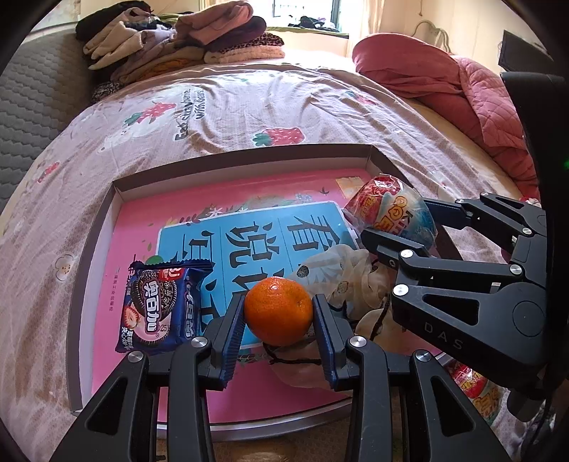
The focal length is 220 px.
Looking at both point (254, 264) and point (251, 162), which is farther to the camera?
point (251, 162)

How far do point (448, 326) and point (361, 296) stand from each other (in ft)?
0.20

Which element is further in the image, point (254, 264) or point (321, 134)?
point (321, 134)

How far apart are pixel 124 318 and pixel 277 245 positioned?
0.12m

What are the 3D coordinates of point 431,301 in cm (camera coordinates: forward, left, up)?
(7.5, -6.4, -2.5)

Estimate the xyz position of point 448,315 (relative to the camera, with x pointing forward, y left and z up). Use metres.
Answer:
(0.063, -0.065, -0.028)

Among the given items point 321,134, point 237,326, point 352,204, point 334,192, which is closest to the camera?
point 237,326

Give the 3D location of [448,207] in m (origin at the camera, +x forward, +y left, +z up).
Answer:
(0.121, -0.119, 0.026)

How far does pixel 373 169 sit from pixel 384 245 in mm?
138

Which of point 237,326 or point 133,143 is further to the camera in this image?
point 133,143

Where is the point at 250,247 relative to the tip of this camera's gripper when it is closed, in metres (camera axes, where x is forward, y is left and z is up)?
(0.039, 0.024, 0.032)

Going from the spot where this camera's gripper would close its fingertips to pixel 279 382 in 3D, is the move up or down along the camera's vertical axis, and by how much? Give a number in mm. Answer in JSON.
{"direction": "down", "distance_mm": 49}

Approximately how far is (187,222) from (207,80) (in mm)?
472

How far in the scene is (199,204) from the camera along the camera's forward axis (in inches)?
7.73

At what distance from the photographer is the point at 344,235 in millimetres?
178

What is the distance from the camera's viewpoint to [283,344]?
4.07 inches

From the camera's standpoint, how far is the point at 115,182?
0.587ft

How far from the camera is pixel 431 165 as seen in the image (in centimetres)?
26.3

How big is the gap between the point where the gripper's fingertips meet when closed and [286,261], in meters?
0.04

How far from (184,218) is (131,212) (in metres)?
0.07

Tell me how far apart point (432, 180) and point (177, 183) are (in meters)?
0.31

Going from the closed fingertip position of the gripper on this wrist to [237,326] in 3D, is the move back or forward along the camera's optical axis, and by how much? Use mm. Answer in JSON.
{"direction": "back", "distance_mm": 37}

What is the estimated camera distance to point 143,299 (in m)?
0.12

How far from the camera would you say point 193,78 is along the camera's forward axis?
45.2cm

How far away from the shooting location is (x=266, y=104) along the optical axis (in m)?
0.34

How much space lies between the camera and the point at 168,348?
10.1 cm

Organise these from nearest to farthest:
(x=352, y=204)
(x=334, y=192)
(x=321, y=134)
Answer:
1. (x=352, y=204)
2. (x=334, y=192)
3. (x=321, y=134)
